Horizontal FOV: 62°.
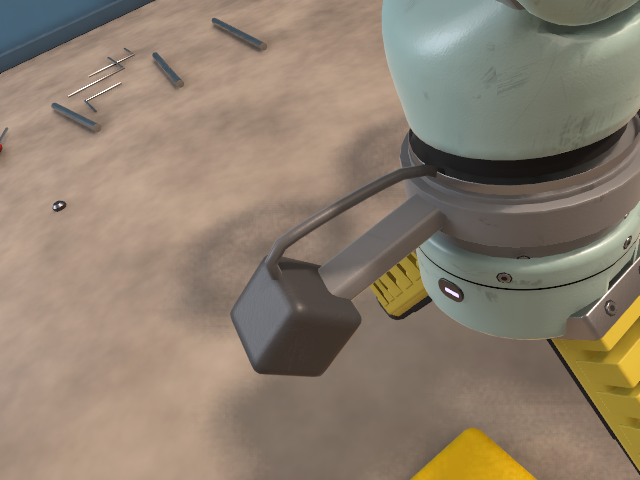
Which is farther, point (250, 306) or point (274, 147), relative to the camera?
point (274, 147)

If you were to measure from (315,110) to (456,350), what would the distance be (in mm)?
688

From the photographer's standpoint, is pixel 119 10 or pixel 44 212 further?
pixel 119 10

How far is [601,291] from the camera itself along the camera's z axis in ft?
0.50

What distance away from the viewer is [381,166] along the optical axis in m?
0.90

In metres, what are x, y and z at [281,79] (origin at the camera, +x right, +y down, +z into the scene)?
(-0.094, -0.394, 1.305)

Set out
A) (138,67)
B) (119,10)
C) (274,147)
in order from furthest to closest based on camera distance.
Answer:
(119,10), (138,67), (274,147)

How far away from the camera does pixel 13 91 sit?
6.359ft

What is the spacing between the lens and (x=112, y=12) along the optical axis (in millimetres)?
2340

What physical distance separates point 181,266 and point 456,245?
741mm

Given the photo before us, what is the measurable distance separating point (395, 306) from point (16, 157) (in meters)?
1.47

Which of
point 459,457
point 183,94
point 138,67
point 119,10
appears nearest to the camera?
point 459,457

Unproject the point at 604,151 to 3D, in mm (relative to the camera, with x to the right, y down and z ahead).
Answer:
(71, -22, 133)

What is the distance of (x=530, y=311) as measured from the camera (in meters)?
0.15

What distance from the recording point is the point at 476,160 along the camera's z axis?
136mm

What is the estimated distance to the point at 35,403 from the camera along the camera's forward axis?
712mm

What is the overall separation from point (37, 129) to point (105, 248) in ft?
2.66

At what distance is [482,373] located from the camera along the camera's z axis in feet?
1.83

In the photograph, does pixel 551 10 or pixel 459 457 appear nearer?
pixel 551 10

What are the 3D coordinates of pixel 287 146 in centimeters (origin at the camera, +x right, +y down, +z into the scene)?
(-6.4, -18.3, 104.3)

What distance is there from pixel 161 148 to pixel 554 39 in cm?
118.3

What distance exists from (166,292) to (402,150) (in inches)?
27.62

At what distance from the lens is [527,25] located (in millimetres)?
105
